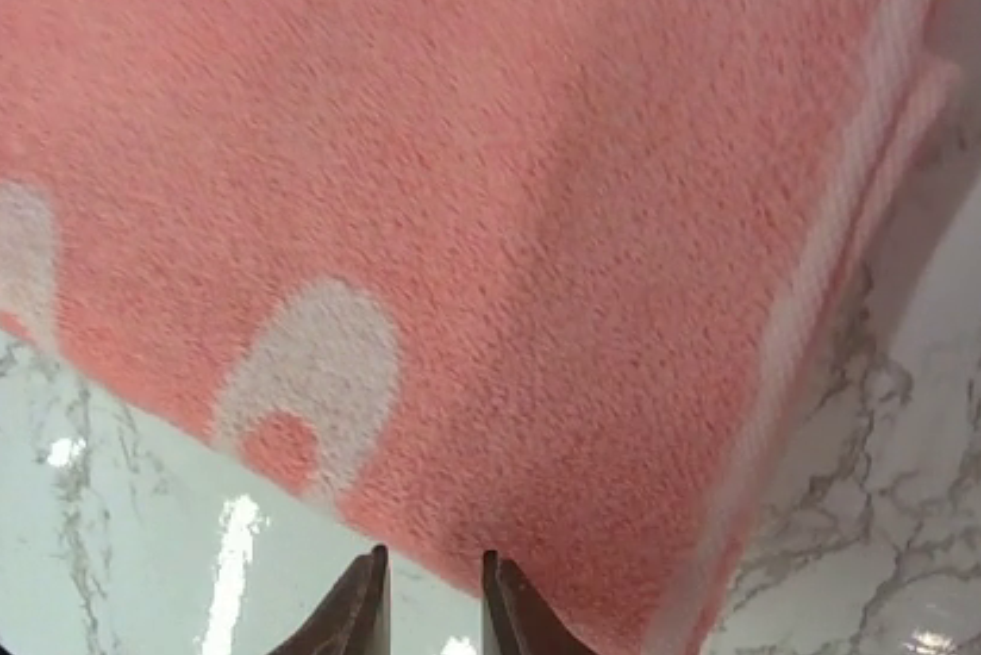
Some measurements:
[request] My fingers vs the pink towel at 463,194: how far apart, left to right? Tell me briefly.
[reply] From here, 0.005m right.
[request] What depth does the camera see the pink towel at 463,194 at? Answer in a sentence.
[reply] It's roughly 0.152m from the lens.
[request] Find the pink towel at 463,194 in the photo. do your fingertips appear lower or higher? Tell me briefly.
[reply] In the photo, the fingertips appear lower than the pink towel at 463,194.
